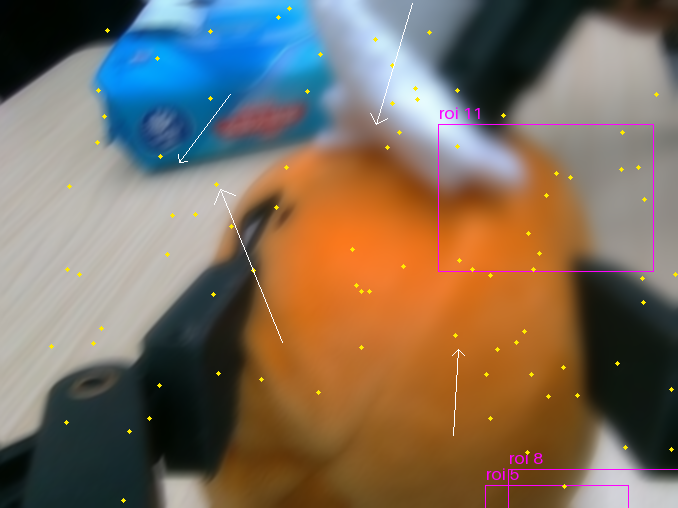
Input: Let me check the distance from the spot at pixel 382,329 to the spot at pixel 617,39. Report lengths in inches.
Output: 14.0 inches.
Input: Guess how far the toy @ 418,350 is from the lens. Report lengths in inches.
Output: 2.6 inches.
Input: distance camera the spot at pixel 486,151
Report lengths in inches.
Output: 3.2 inches.
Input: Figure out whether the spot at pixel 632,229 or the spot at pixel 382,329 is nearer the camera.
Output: The spot at pixel 382,329.
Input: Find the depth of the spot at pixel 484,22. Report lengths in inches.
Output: 3.3 inches.
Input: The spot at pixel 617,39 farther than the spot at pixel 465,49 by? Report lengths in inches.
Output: 9.2 inches.
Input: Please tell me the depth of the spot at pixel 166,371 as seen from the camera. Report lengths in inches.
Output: 2.6 inches.
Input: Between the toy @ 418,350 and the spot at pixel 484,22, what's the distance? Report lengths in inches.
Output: 2.4 inches.
